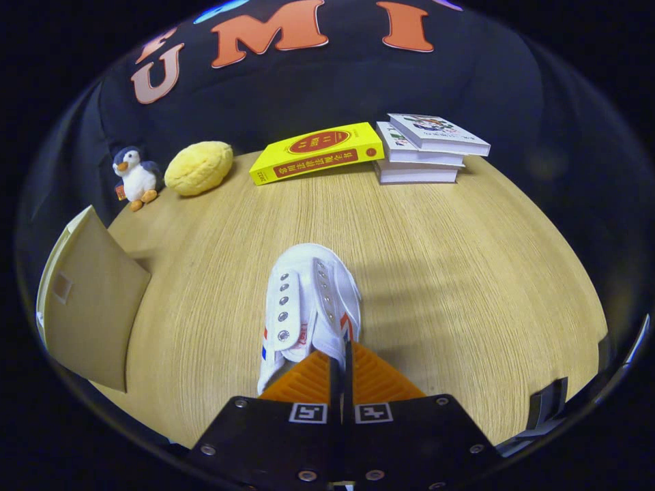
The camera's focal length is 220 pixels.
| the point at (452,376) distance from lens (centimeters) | 14.5 |
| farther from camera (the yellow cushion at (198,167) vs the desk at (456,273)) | yellow cushion |
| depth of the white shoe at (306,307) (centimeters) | 14.6 |
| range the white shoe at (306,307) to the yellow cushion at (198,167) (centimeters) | 42.4 |
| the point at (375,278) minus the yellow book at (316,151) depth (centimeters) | -13.3 |
